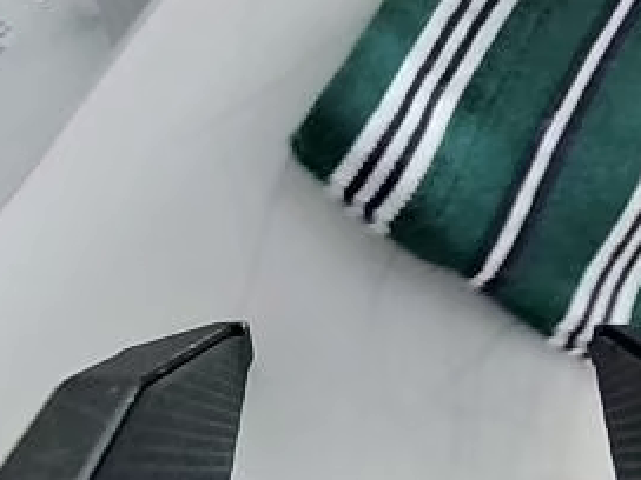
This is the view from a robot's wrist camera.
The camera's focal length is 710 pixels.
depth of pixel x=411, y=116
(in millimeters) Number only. 116
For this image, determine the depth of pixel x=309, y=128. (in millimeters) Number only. 117
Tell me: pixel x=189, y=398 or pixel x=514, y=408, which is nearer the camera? pixel x=189, y=398
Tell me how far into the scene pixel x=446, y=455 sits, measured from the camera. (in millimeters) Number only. 116
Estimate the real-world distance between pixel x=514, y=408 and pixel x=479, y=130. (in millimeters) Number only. 48
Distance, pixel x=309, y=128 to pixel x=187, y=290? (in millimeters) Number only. 32
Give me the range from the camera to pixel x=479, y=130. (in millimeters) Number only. 117
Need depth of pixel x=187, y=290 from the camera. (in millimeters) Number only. 116
